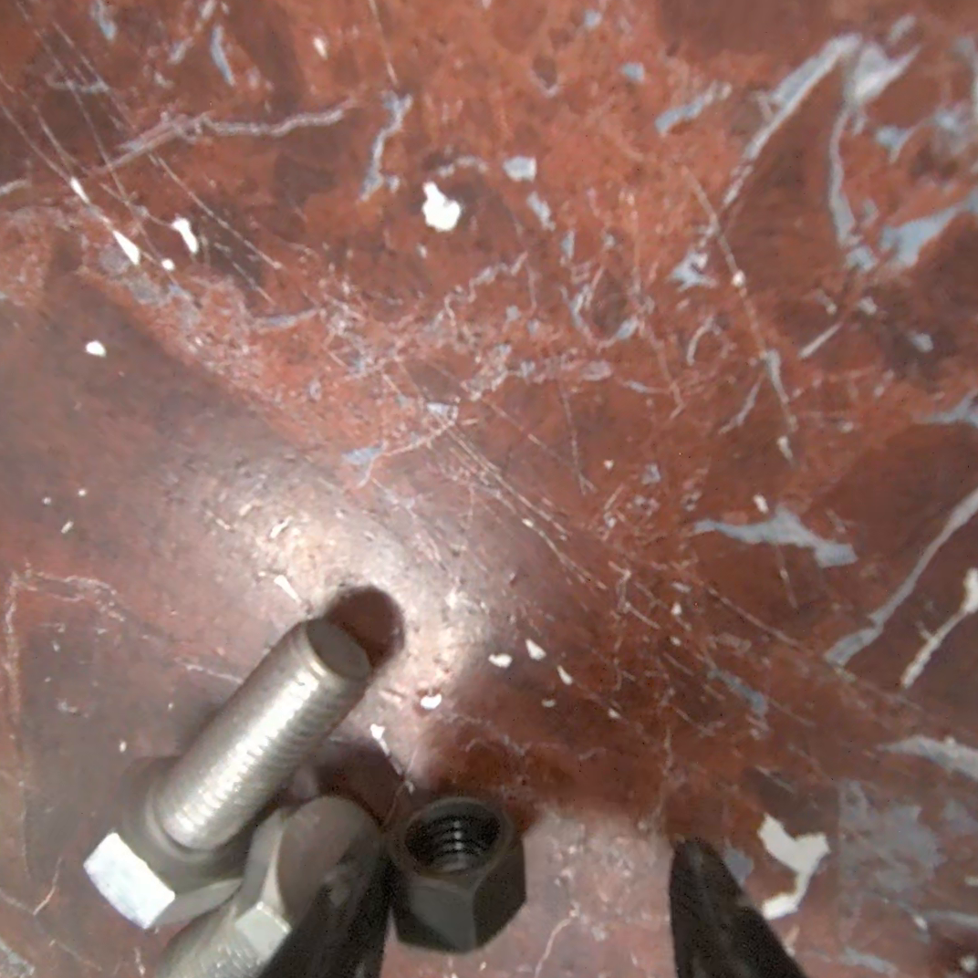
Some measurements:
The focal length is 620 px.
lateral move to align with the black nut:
1 centimeter to the left
